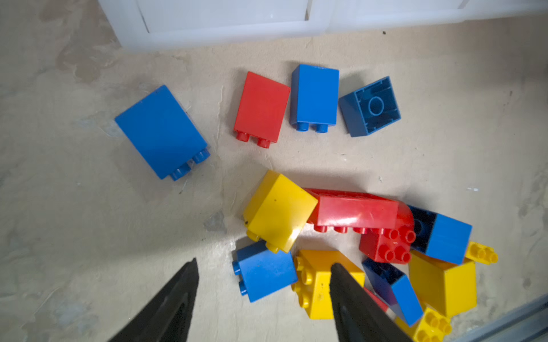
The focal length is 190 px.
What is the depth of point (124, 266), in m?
0.135
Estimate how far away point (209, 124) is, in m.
0.141
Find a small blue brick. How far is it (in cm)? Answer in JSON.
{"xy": [391, 283], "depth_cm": 14.7}
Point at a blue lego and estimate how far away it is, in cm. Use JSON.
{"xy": [157, 125], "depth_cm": 10.6}
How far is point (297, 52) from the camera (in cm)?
15.1
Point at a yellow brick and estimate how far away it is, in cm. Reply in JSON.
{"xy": [280, 207], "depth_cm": 12.3}
